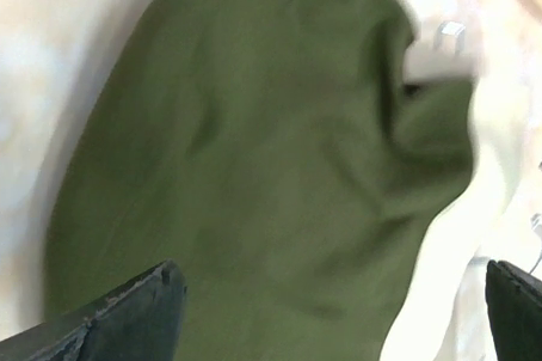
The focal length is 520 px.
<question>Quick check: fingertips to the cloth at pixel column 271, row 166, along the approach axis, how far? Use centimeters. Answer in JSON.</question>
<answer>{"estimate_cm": 8.3}</answer>
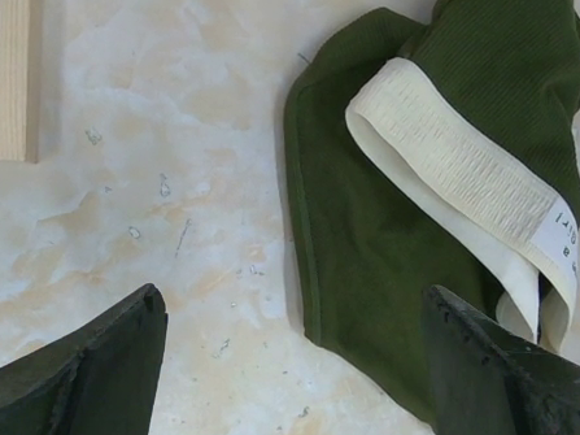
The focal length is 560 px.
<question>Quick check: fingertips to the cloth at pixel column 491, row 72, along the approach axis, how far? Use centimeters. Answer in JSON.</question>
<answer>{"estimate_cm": 13.4}</answer>
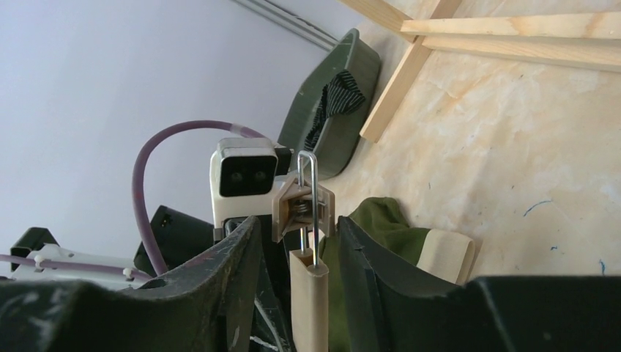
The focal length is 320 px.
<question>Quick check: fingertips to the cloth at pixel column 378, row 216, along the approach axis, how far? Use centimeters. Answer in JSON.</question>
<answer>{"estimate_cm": 9.1}</answer>
